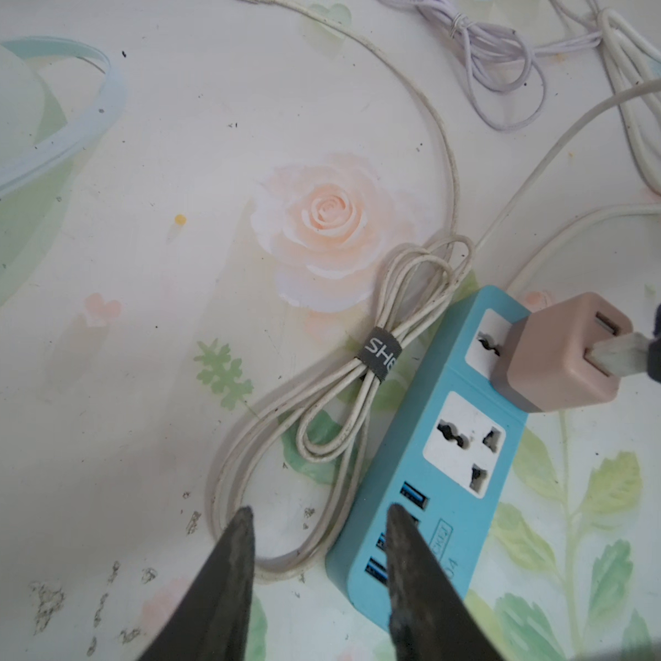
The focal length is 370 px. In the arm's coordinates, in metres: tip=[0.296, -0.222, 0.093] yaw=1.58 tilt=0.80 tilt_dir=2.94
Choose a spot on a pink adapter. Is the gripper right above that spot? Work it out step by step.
Pink adapter: pixel (562, 356)
Going straight down, the gripper lands at: (286, 491)
Offset right in the picture: about 0.101 m
Offset up in the picture: about 0.050 m
Picture right, in the arm's axes = (cos(yaw), sin(yaw)) = (cos(1.58), sin(1.58)) = (-0.009, 1.000)
Picture up, in the arm's axes = (-sin(yaw), cos(yaw)) = (-1.000, -0.009)
Move = offset right * picture right + offset up * picture up = 0.101 * (-0.009, 1.000) + 0.050 * (-1.000, -0.009) = (-0.051, 0.101) m
Target = tip + move = (0.296, -0.222) + (-0.051, 0.101) = (0.245, -0.121) m
Distance to move = sqrt((-0.051)^2 + 0.101^2) = 0.113 m
Lined up (within 0.02 m)? 0.113 >= 0.02, so no
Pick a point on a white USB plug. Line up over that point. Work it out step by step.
White USB plug: pixel (620, 348)
Going straight down, the gripper lands at: (286, 491)
Offset right in the picture: about 0.113 m
Offset up in the picture: about 0.051 m
Picture right, in the arm's axes = (cos(yaw), sin(yaw)) = (cos(1.58), sin(1.58)) = (-0.009, 1.000)
Picture up, in the arm's axes = (-sin(yaw), cos(yaw)) = (-1.000, -0.009)
Move = offset right * picture right + offset up * picture up = 0.113 * (-0.009, 1.000) + 0.051 * (-1.000, -0.009) = (-0.052, 0.113) m
Target = tip + move = (0.296, -0.222) + (-0.052, 0.113) = (0.244, -0.109) m
Distance to move = sqrt((-0.052)^2 + 0.113^2) = 0.124 m
Lined up to begin with (within 0.02 m)? 0.124 >= 0.02, so no
